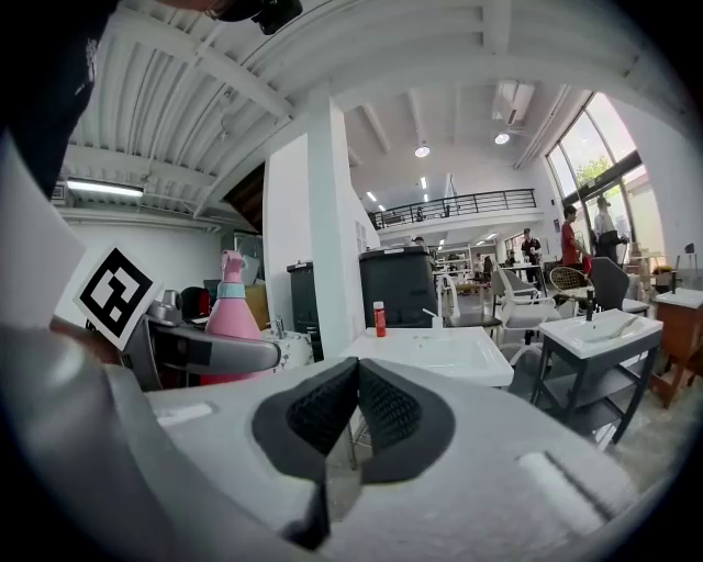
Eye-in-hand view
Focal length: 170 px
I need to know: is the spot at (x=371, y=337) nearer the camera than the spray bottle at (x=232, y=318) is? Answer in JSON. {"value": false}
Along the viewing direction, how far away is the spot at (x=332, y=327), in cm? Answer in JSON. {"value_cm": 99.0}
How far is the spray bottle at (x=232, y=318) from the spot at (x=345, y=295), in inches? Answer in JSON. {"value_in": 31.7}
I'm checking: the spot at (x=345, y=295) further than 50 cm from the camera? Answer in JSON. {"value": true}
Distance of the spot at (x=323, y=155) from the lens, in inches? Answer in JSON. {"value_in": 38.1}
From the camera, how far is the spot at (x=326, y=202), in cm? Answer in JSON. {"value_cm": 96.7}
